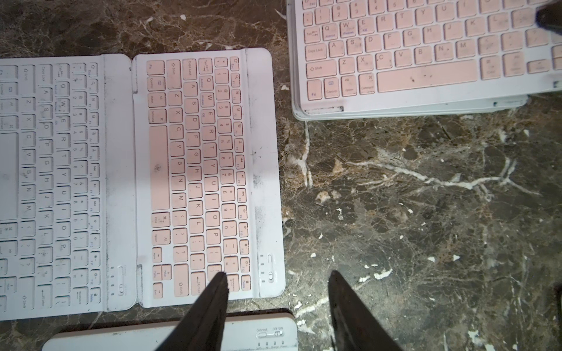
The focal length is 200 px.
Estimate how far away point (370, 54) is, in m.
0.21
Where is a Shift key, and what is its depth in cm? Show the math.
Location: (323, 68)
Endpoints: (306, 71), (336, 67)
Size in pixels = √((336 - 306)² + (71 - 67)²) = 30 px
Physical size ≈ 3.2 cm
Distance = focal length · physical size / size in pixels = 200 · 3.2 / 30 = 21.3 cm
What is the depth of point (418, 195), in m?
0.22
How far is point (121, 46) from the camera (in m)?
0.21
